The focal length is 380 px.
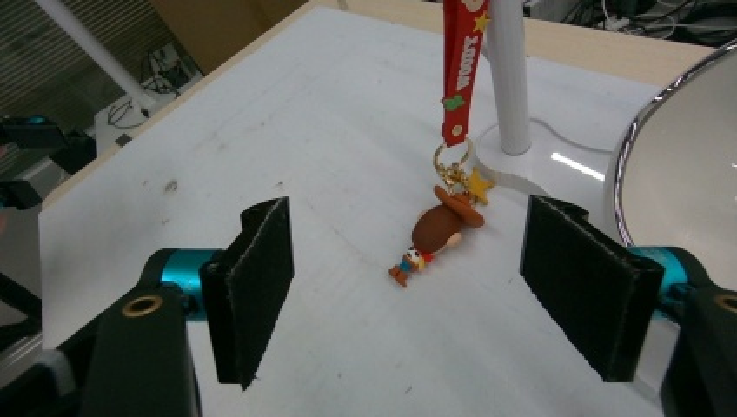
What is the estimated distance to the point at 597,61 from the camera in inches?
12.93

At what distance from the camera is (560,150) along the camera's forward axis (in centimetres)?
25.7

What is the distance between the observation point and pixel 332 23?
54.1cm

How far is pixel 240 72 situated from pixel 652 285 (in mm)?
582

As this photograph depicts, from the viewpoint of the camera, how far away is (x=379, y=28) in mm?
478

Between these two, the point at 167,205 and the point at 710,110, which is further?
the point at 167,205

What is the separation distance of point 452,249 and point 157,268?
0.206 meters

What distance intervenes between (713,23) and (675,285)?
1534mm

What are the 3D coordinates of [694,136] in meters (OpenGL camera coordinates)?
(0.152, 0.033, -0.175)

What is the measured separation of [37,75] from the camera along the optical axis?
2135mm

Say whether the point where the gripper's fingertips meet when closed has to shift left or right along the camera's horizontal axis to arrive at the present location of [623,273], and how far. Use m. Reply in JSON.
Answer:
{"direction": "right", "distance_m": 0.038}

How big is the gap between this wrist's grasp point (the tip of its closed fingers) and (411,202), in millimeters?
180

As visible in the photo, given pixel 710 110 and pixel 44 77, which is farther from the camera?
pixel 44 77

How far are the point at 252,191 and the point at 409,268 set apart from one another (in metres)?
0.191

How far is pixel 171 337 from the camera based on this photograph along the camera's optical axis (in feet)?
0.185

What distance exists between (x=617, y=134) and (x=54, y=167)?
2572 mm

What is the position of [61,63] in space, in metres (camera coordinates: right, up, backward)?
(-1.765, 0.834, -2.160)

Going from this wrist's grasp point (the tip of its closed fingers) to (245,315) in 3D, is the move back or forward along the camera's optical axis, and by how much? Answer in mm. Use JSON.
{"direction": "back", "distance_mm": 40}

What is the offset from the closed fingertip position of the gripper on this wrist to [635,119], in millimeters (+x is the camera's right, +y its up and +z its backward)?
(103, 44, -44)

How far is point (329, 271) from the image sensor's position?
27.7 centimetres

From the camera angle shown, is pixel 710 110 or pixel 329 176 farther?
pixel 329 176

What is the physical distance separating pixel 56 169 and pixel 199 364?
235.0 centimetres

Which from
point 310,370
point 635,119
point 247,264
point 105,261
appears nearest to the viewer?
point 247,264

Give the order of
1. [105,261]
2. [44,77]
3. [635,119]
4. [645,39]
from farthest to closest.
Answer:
[44,77] > [105,261] > [645,39] > [635,119]

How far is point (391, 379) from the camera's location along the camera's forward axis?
0.217 m

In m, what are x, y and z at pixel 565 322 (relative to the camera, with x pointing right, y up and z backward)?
(0.047, -0.027, -0.089)

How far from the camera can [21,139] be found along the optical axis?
32.3 centimetres
